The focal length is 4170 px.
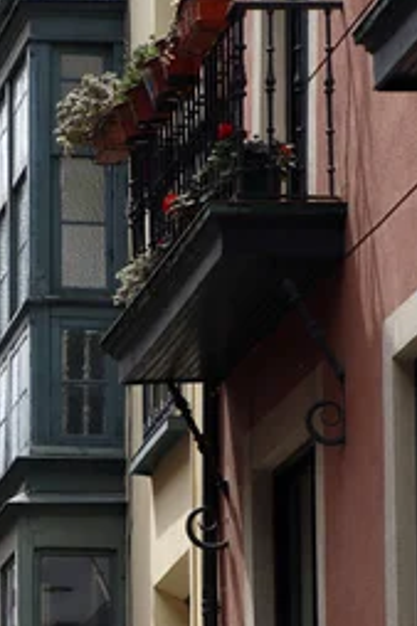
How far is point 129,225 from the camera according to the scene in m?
23.4

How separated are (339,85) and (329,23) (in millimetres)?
347

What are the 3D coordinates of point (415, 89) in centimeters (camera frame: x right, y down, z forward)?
(81, -88, 1640)

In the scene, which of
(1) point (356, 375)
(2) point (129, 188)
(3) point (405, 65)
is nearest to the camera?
(3) point (405, 65)

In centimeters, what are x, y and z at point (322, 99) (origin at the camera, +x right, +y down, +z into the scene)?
(54, -102, 1992)

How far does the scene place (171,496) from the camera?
2371cm

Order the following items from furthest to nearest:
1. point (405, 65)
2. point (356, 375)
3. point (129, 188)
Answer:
1. point (129, 188)
2. point (356, 375)
3. point (405, 65)

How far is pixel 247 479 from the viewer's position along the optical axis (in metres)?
21.1

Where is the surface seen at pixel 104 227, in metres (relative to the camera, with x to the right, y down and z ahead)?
(-0.63, -0.52, 25.39)

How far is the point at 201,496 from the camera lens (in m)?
22.5

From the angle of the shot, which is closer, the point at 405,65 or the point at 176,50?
the point at 405,65

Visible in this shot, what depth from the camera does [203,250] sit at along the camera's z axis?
19.7 m

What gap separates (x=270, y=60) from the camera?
66.3ft

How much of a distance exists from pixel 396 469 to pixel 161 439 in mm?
5209

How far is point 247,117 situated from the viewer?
21.1m

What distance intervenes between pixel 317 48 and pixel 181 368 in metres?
2.09

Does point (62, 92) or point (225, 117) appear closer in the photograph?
point (225, 117)

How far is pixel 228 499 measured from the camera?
21.6 metres

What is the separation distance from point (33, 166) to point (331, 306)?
19.9ft

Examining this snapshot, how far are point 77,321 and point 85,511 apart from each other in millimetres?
1156

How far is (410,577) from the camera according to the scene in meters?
18.0

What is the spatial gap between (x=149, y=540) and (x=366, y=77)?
19.4 ft

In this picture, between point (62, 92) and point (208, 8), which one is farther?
point (62, 92)
